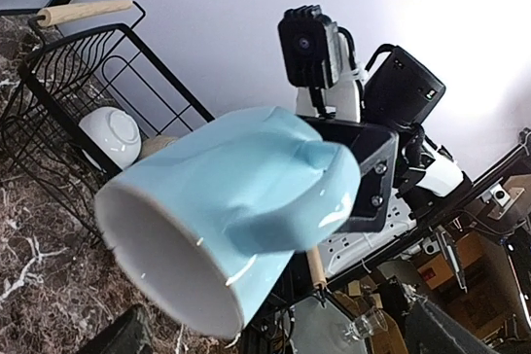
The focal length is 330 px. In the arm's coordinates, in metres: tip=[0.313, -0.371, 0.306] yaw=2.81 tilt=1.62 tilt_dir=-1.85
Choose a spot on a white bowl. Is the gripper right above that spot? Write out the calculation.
White bowl: at (113, 129)
Going straight down, the gripper lands: below the image
Error right in the image: about -0.117 m
Error up in the image: about 0.363 m
Image right, in the arm's axes = (cos(yaw), sin(yaw)) = (cos(2.81), sin(2.81)) = (-0.946, 0.326)
Image up, in the arm's axes = (-sin(yaw), cos(yaw)) = (-0.326, -0.946)
Move = error right * image right + error up * image up = -0.117 * (-0.946, 0.326) + 0.363 * (-0.326, -0.946) = (-0.008, -0.382) m
New position = tip + move = (0.313, -0.371) + (-0.008, -0.382) = (0.305, -0.753) m
Distance to move = sqrt((-0.008)^2 + (-0.382)^2) = 0.382 m
Lined up (within 0.02 m)? 0.382 >= 0.02, so no
